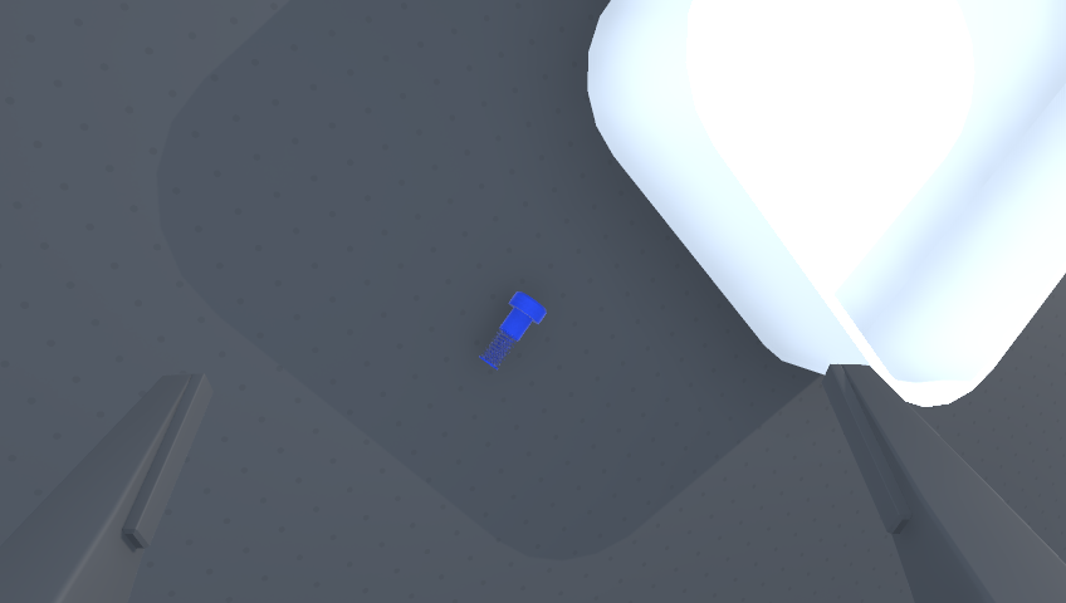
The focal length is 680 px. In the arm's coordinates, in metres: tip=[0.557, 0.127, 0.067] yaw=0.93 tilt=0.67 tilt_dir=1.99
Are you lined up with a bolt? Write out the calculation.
Bolt: at (513, 327)
Where the gripper would land if lowered vertically: (397, 291)
Gap right in the picture ≈ 0.035 m
Gap up in the picture ≈ -0.014 m
Picture right, in the arm's axes = (cos(yaw), sin(yaw)) = (cos(0.93), sin(0.93)) = (0.598, 0.802)
Picture up, in the arm's axes = (-sin(yaw), cos(yaw)) = (-0.802, 0.598)
Move = gap right * picture right + gap up * picture up = 0.035 * (0.598, 0.802) + (-0.014) * (-0.802, 0.598) = (0.032, 0.020) m
Target = tip + move = (0.557, 0.127) + (0.032, 0.020) = (0.589, 0.147) m
Distance to move = sqrt(0.032^2 + 0.020^2) = 0.038 m
Lined up (within 0.02 m)? 0.038 >= 0.02, so no
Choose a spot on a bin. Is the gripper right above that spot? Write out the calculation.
Bin: at (854, 167)
Where the gripper would land if lowered vertically: (397, 291)
Gap right in the picture ≈ 0.187 m
Gap up in the picture ≈ 0.038 m
Picture right, in the arm's axes = (cos(yaw), sin(yaw)) = (cos(0.93), sin(0.93)) = (0.598, 0.802)
Picture up, in the arm's axes = (-sin(yaw), cos(yaw)) = (-0.802, 0.598)
Move = gap right * picture right + gap up * picture up = 0.187 * (0.598, 0.802) + 0.038 * (-0.802, 0.598) = (0.081, 0.173) m
Target = tip + move = (0.557, 0.127) + (0.081, 0.173) = (0.638, 0.300) m
Distance to move = sqrt(0.081^2 + 0.173^2) = 0.191 m
Lined up (within 0.02 m)? 0.191 >= 0.02, so no
